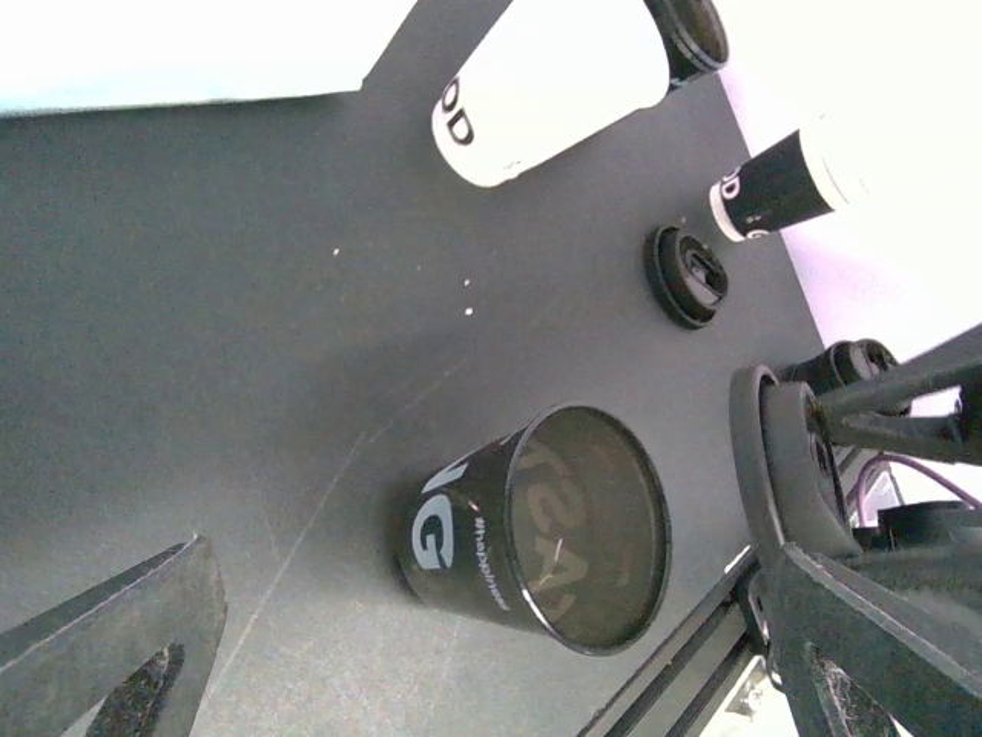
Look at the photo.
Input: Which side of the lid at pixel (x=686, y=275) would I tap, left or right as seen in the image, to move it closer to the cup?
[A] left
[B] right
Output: B
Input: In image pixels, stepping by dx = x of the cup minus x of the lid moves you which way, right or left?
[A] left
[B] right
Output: A
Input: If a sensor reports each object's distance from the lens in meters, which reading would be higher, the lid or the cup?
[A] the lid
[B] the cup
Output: A
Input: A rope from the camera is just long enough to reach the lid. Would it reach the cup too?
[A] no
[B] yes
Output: B
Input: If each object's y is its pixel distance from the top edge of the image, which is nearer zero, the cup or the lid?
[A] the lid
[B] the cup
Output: A
